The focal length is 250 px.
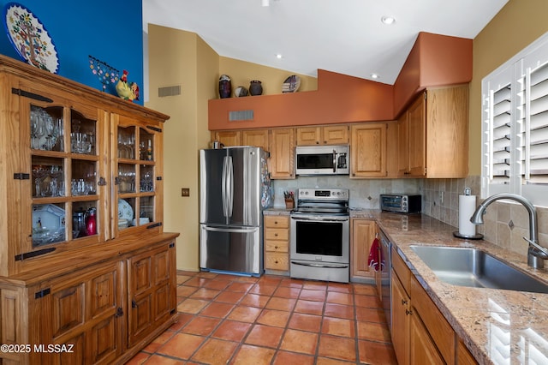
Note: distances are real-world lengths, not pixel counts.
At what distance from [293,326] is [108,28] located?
3.02 m

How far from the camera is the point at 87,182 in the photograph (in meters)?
1.72

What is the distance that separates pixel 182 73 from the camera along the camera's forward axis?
3.63 m

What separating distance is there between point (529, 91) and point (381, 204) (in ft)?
7.54

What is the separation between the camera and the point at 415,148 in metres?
2.53

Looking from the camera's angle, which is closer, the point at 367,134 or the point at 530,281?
the point at 530,281

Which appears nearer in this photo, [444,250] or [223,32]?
[444,250]

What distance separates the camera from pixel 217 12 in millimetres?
2787

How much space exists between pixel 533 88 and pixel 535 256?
89cm

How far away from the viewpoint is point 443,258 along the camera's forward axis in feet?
5.46

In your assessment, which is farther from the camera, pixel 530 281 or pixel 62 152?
pixel 62 152

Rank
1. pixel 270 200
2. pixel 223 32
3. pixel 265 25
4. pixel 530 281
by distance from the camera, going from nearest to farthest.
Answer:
pixel 530 281, pixel 265 25, pixel 223 32, pixel 270 200

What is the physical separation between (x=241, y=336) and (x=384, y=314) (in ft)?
4.54

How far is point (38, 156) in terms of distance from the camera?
1.45m

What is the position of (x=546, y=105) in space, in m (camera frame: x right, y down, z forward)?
(1.36, -0.38, 1.27)

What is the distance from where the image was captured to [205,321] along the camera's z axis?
240 cm

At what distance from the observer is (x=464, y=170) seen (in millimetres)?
2121

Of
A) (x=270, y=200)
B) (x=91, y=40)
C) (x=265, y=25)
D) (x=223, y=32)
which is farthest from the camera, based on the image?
(x=270, y=200)

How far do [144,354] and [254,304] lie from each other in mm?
1110

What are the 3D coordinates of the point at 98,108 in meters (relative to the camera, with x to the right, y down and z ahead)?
(-1.18, -0.50, 1.71)

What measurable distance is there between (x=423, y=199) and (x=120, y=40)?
3.75 meters

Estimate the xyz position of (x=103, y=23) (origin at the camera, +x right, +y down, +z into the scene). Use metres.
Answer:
(-1.38, -1.29, 2.06)

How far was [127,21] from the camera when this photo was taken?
231 cm
